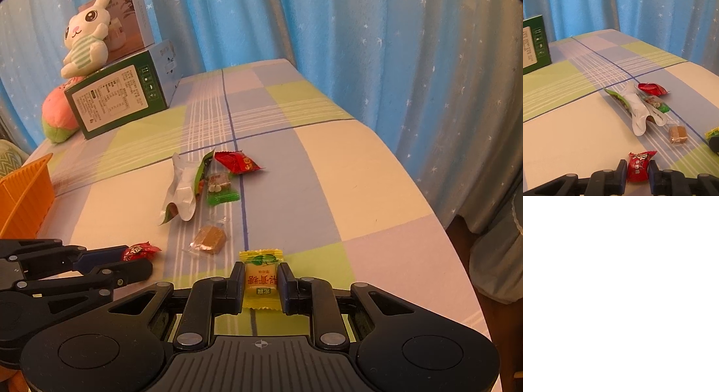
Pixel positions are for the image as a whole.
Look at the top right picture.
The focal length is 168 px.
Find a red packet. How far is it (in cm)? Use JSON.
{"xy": [652, 88], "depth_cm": 26.1}
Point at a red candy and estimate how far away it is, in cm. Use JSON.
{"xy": [639, 170], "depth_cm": 15.1}
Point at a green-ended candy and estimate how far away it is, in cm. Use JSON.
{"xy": [658, 104], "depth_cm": 23.7}
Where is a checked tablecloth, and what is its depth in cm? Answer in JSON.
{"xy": [557, 138], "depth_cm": 20.2}
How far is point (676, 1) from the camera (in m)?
0.608
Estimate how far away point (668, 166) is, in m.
0.182
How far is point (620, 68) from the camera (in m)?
0.333
